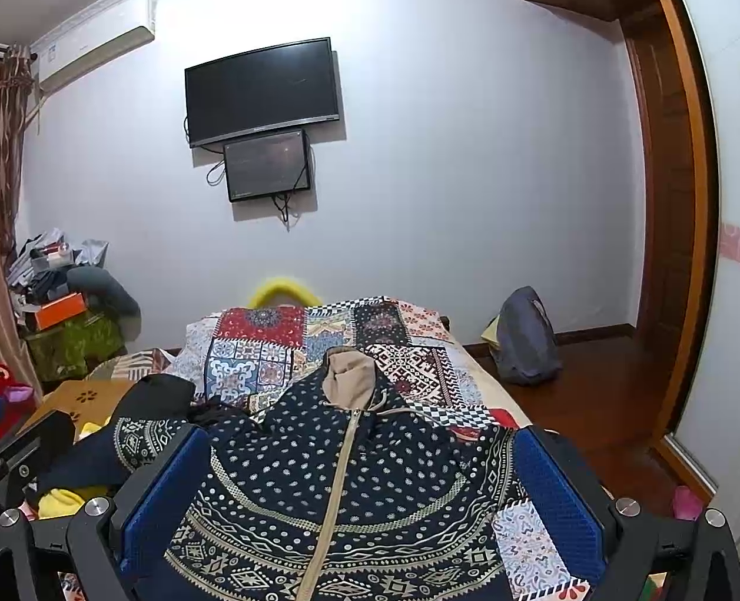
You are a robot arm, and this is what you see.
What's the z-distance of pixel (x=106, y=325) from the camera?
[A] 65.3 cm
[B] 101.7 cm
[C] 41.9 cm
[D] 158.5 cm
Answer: [D] 158.5 cm
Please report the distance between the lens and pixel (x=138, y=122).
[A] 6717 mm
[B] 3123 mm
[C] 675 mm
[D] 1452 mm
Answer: [D] 1452 mm
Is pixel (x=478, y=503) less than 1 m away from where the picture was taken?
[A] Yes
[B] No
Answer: [A] Yes
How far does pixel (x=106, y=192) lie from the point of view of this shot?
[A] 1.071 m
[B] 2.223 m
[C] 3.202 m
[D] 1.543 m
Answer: [D] 1.543 m
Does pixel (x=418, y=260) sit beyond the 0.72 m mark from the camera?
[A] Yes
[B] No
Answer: [A] Yes
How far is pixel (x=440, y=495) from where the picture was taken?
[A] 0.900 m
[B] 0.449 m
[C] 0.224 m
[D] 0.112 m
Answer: [B] 0.449 m
